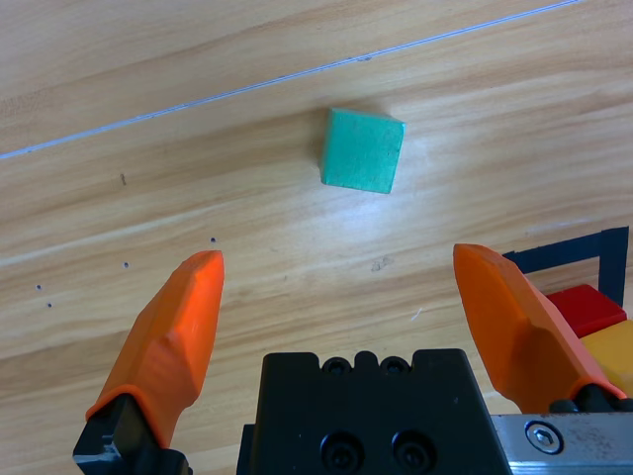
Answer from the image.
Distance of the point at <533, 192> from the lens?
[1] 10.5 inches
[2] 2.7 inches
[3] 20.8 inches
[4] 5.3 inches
1
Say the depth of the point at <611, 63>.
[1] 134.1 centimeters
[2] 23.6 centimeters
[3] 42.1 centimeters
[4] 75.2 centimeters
2
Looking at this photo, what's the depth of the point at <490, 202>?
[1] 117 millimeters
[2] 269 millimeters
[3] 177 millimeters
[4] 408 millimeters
2
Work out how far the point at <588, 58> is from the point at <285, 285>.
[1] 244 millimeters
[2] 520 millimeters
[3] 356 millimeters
1
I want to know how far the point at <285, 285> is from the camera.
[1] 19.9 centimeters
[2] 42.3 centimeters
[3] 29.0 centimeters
3
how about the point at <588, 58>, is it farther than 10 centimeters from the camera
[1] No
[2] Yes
2
